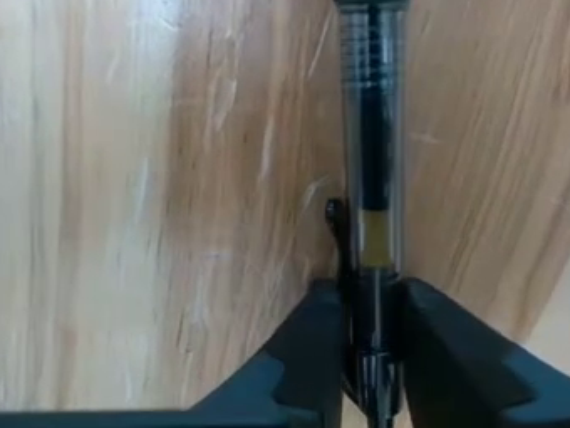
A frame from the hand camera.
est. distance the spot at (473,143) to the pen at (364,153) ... 2.0cm
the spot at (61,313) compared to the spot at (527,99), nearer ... the spot at (527,99)
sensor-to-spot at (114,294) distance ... 11.1cm
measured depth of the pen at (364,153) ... 8.9cm
